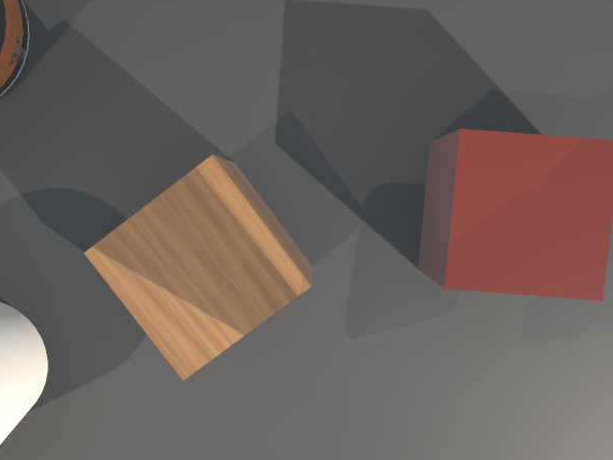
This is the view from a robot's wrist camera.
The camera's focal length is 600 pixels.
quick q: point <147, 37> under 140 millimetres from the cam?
No

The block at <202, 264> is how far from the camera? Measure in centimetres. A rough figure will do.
About 17 centimetres

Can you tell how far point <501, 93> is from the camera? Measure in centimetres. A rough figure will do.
About 21 centimetres

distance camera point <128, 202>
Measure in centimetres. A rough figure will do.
About 21 centimetres

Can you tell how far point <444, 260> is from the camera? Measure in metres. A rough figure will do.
About 0.17 metres

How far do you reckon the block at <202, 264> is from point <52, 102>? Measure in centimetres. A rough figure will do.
About 9 centimetres

